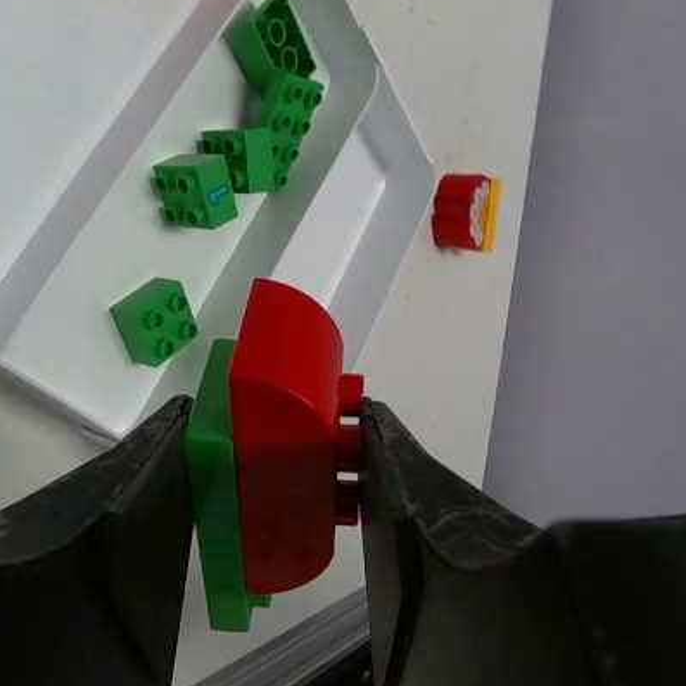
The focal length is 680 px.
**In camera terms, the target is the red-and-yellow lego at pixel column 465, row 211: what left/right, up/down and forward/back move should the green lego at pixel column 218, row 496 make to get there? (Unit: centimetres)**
Right: 15.0cm, up: 13.5cm, forward: 42.6cm.

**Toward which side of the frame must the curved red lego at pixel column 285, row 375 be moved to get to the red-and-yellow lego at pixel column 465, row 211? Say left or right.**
Right.

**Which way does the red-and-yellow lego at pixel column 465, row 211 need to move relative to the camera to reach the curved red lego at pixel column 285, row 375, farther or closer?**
Closer.

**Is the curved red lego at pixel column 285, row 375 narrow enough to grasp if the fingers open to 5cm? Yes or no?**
Yes.

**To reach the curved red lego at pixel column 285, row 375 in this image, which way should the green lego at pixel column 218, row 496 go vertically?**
Up.

